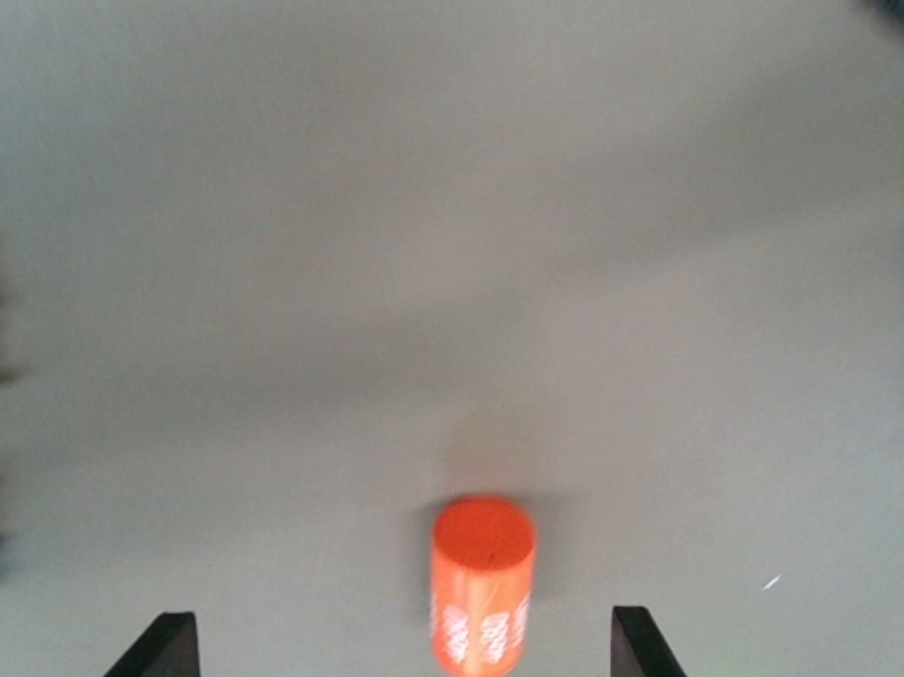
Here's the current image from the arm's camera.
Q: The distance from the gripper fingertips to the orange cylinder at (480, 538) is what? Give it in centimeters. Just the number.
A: 14.2
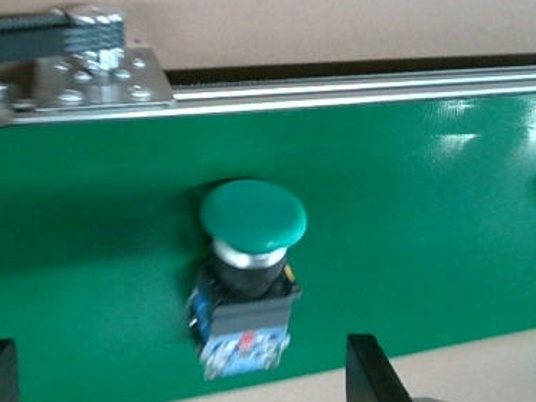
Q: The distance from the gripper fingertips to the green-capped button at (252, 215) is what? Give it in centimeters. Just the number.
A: 6.2
